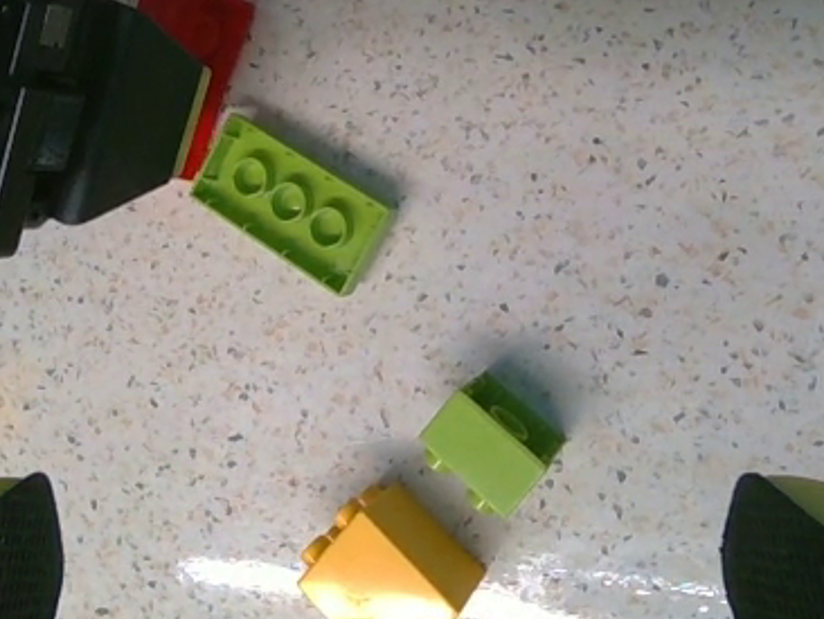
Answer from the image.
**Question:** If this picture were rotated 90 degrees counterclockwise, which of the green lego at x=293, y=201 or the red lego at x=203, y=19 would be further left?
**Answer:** The red lego.

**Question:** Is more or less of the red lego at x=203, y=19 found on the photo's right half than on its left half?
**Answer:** Less.

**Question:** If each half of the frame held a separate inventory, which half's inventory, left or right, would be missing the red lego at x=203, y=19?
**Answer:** Right.

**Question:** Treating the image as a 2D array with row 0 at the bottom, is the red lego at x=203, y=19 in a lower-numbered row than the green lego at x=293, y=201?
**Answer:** No.

